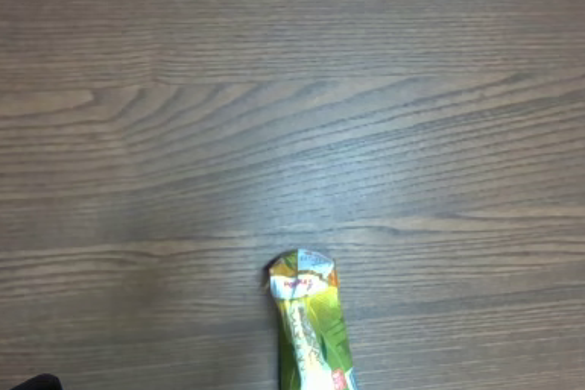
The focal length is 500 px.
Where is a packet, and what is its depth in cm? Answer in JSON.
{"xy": [318, 386], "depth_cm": 35.7}
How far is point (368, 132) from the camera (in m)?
0.416
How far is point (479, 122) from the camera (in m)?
0.430
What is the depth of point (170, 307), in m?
0.390
